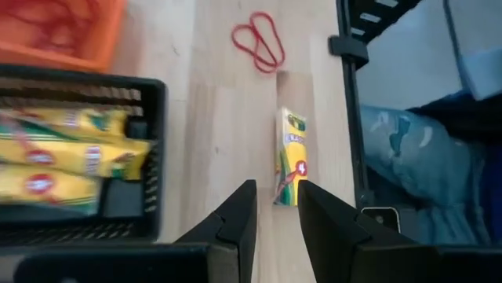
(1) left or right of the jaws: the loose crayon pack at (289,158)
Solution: right
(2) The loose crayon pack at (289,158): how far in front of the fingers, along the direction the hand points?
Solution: approx. 118mm
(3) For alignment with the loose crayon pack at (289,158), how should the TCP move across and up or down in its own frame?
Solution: 22mm right; 36mm down
